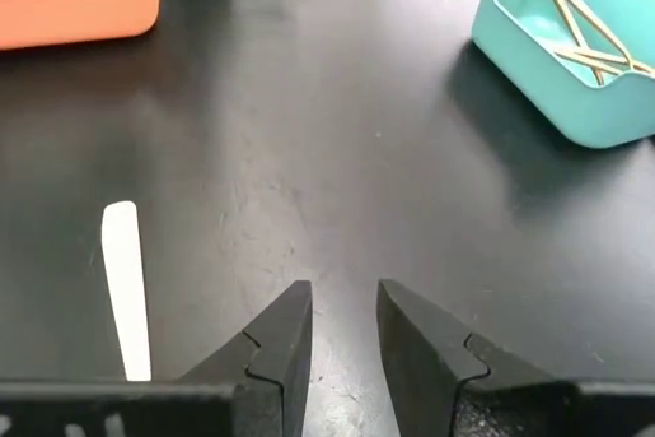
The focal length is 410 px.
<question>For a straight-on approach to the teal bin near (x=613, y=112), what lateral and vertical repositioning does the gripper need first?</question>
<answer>23.1cm right and 2.7cm up</answer>
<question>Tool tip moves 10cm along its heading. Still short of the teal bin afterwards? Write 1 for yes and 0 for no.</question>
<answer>1</answer>
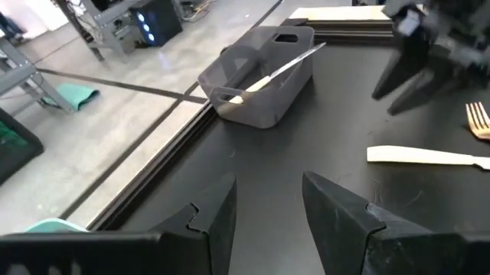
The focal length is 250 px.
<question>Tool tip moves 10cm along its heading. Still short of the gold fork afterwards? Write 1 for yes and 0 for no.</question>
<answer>1</answer>
